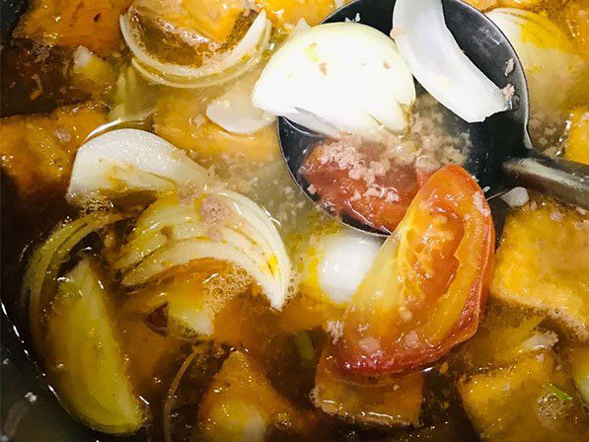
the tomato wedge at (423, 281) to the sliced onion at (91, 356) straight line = 11.4 centimeters
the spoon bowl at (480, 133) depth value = 40.0 centimeters
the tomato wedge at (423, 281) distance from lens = 38.2 centimeters
